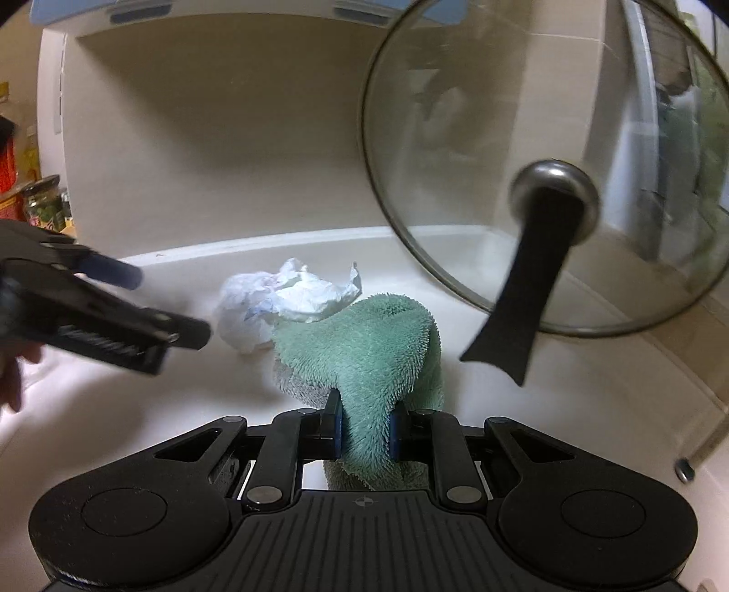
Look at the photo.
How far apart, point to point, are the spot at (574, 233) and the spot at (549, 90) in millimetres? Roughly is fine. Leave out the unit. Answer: 247
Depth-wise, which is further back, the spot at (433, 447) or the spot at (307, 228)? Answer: spot at (307, 228)
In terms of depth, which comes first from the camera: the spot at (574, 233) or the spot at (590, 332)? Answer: spot at (574, 233)
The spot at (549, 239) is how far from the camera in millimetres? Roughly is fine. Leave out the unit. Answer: 188
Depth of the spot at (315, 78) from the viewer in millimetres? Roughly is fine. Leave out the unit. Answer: 242
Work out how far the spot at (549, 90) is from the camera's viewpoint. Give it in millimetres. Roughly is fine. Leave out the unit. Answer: 281
